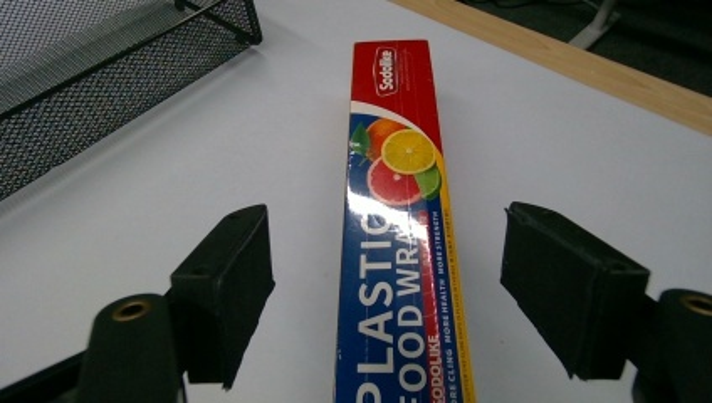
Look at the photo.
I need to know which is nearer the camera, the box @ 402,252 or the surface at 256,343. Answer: Should be the box @ 402,252.
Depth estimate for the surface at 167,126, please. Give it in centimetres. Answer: Close to 29.5cm.
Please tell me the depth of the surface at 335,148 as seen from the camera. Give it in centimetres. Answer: The camera is 27.8cm from the surface at 335,148.
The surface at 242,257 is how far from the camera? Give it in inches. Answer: It's about 3.1in away.
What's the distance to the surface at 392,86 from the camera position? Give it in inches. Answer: About 8.9in from the camera.
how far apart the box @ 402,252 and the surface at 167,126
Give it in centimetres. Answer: About 23.3cm, straight-line.
